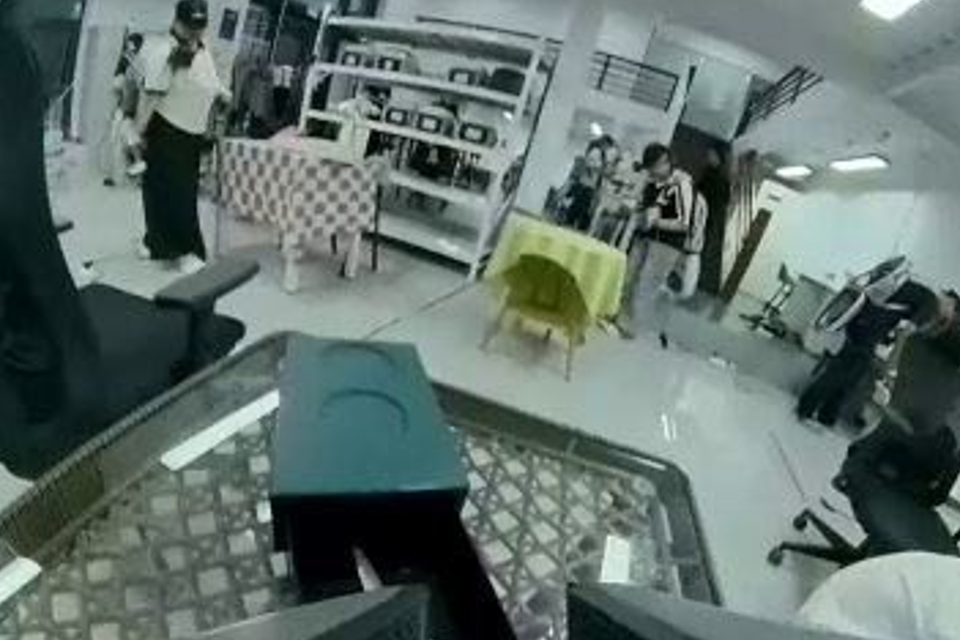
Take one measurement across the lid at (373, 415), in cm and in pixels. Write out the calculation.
True size: about 14.3 cm
Endpoints: (280, 418), (442, 414)
Size in pixels = sqrt((442 - 280)^2 + (418 - 414)^2) = 162 px
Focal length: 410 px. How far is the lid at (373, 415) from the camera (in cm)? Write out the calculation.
Depth = focal length * true size / size in pixels = 410 * 14.3 / 162 = 36.2 cm
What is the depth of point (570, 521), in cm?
42.7
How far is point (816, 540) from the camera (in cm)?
156.5
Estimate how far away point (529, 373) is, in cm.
218.0
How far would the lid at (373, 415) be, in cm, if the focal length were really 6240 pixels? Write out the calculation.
Depth = focal length * true size / size in pixels = 6240 * 14.3 / 162 = 550.8 cm
